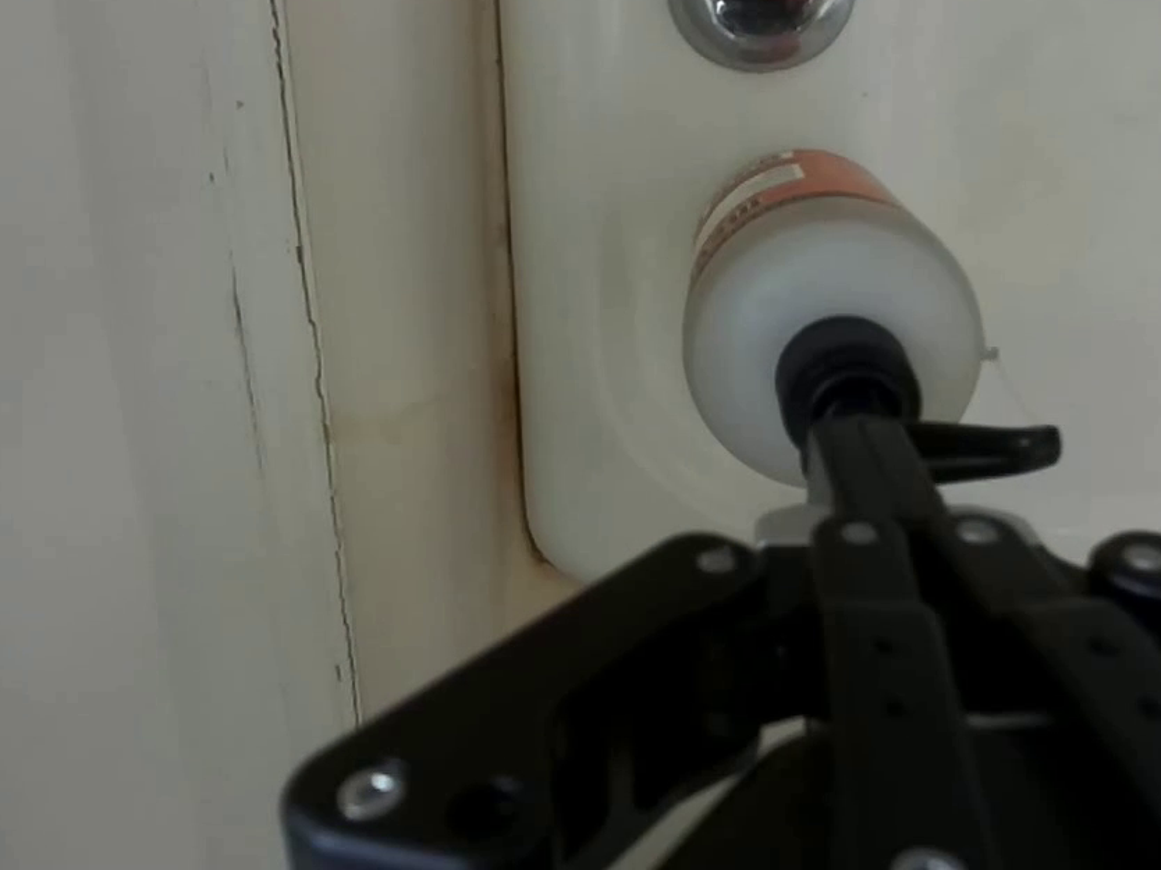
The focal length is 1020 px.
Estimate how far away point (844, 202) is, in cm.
21.4
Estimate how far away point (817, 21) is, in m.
0.305
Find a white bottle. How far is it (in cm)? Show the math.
Pixel: (813, 252)
Edge pixels: (685, 362), (948, 251)
Apparent size = sqrt((948 - 685)^2 + (362 - 251)^2) = 285 px
True size ≈ 5.9 cm
Distance = focal length * true size / apparent size = 1020 * 5.9 / 285 = 21.1 cm
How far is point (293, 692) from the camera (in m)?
0.272
